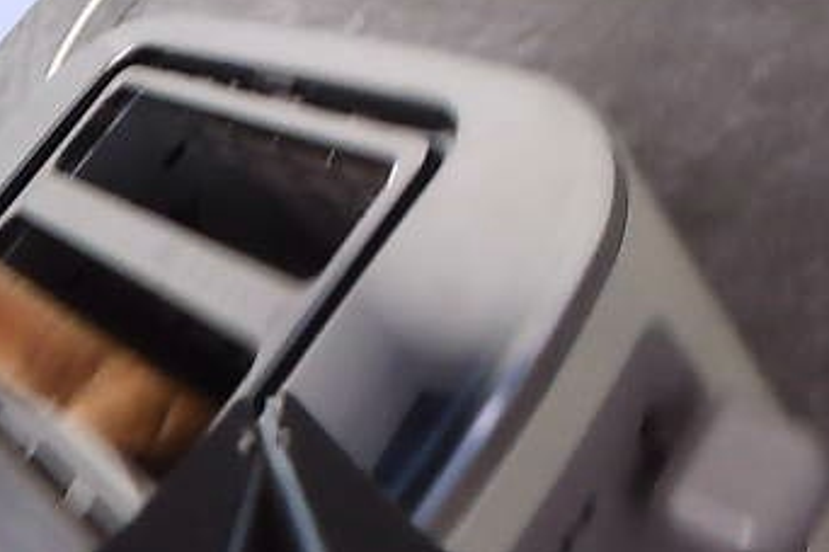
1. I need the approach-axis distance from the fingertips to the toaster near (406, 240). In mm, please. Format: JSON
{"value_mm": 108}
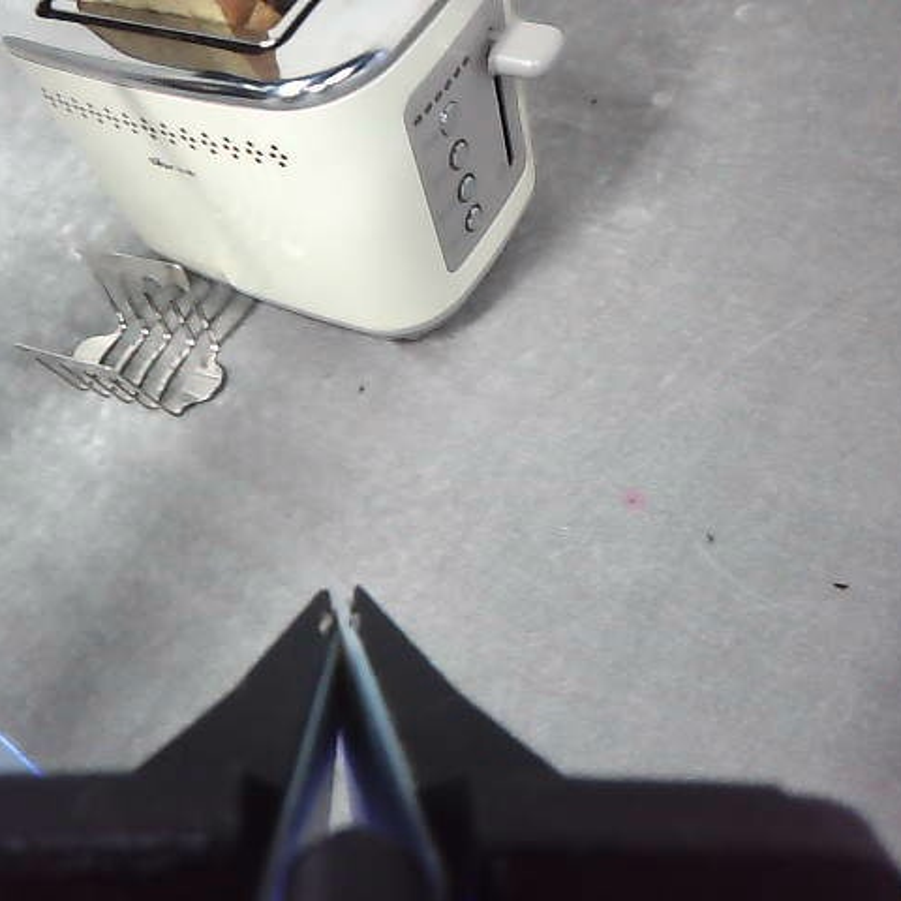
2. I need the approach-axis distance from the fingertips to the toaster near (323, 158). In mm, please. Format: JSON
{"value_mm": 273}
